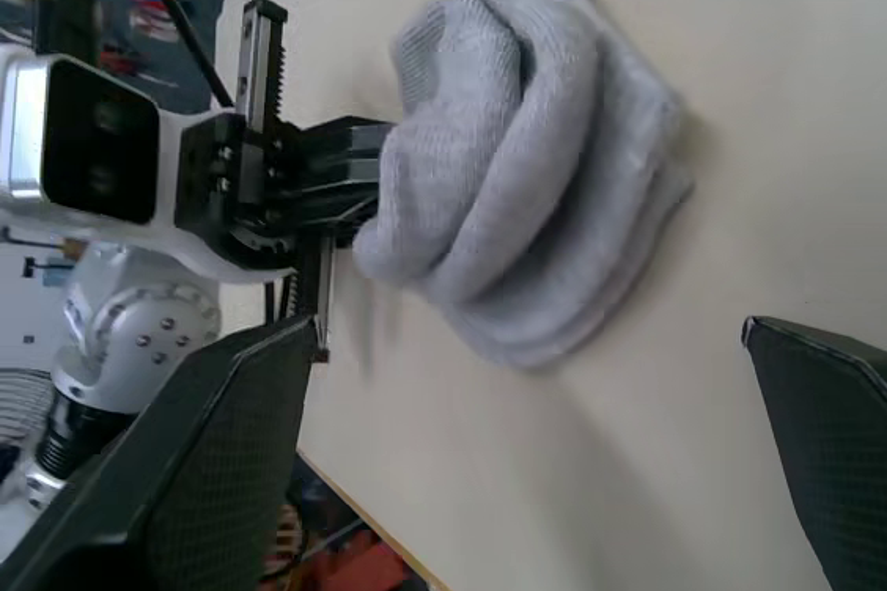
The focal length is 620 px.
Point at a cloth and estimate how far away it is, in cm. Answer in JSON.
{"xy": [532, 183], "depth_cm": 11.7}
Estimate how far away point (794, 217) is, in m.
0.106
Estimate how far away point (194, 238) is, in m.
0.205
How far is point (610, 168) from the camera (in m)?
0.123
